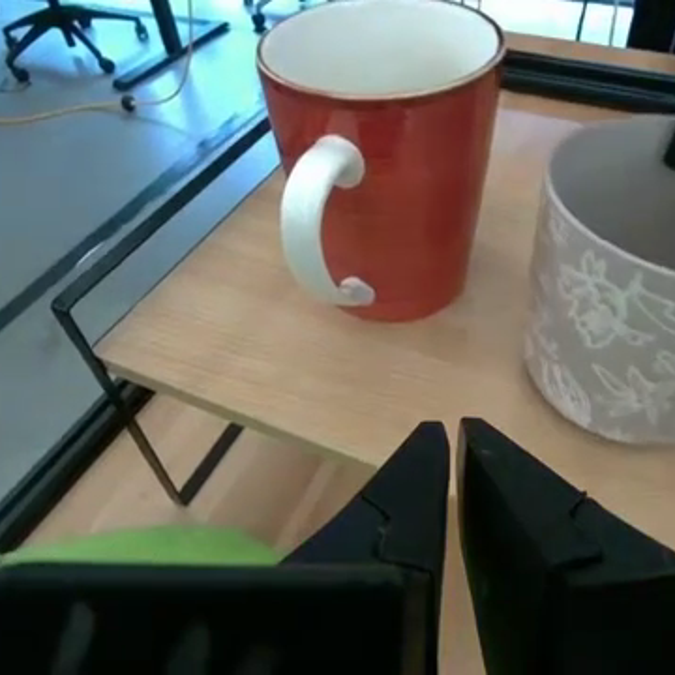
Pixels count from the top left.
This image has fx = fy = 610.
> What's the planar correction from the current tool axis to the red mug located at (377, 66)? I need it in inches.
left: 0.8, up: 3.1
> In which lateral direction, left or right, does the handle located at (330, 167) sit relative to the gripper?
left
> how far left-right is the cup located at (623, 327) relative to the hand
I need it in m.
right: 0.064
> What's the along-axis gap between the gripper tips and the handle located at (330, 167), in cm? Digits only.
11.5
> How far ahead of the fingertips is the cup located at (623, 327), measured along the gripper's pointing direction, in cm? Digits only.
9.3
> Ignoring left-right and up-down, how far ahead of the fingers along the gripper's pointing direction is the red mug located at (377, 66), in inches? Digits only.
7.8
